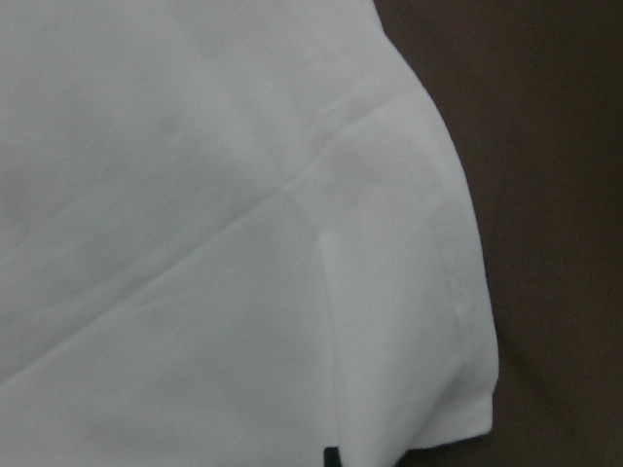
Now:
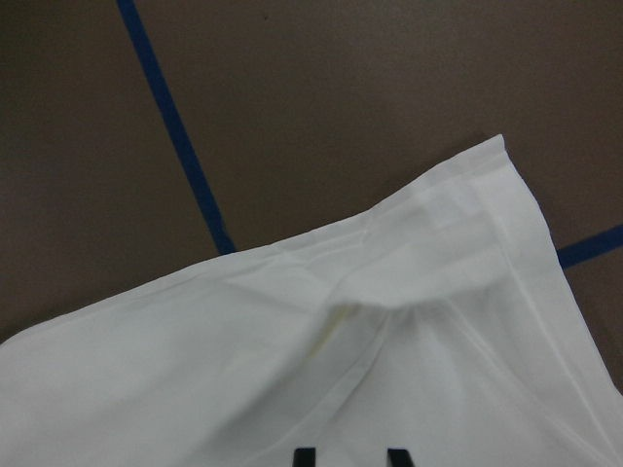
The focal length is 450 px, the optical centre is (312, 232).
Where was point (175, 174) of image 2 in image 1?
out of view
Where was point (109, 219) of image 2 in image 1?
out of view
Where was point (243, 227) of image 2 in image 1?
out of view
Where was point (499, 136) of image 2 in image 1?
out of view
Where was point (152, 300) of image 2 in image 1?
out of view
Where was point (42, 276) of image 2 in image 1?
out of view
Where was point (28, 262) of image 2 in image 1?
out of view
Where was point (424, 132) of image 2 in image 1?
out of view
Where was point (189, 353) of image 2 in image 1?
out of view
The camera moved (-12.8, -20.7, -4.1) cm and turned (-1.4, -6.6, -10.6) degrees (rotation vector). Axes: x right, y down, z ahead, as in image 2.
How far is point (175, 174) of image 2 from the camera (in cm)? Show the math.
In image 1: out of view, so can't triangulate
Estimated depth ≈ 25.7 cm
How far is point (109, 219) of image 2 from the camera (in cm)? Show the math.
In image 1: out of view, so can't triangulate
Estimated depth ≈ 26.2 cm
